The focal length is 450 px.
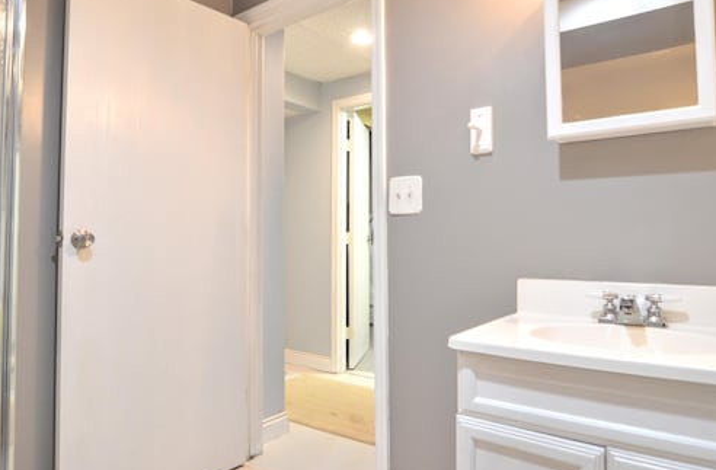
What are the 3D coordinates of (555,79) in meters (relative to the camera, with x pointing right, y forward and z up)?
(0.54, 1.21, 0.43)

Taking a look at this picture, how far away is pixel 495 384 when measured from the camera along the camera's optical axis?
0.94 metres

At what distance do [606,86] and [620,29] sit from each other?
0.52ft

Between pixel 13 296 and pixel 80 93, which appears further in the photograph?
pixel 80 93

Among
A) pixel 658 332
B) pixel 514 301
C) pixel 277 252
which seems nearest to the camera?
pixel 658 332

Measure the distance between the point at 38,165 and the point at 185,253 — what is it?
1.85 feet

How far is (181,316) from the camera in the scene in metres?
1.81

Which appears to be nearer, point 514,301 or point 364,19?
point 514,301

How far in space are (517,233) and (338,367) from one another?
97.1 inches

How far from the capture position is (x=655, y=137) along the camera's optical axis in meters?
1.12

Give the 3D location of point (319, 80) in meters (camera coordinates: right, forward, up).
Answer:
(-0.30, 3.55, 1.22)

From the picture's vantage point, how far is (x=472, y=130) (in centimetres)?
140

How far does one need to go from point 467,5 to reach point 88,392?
5.86 ft

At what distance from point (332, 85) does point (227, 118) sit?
5.77 ft

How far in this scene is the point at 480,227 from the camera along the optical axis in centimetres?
140

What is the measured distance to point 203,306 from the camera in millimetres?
1886

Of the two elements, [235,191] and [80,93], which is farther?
[235,191]

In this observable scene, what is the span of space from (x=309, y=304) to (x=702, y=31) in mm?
3113

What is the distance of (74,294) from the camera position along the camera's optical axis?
1.54 meters

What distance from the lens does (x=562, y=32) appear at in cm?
123

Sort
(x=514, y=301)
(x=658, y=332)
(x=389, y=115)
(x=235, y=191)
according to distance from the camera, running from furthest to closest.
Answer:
(x=235, y=191) > (x=389, y=115) > (x=514, y=301) > (x=658, y=332)

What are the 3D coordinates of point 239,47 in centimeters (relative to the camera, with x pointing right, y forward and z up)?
(-53, 202, 84)

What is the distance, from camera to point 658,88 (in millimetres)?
1093
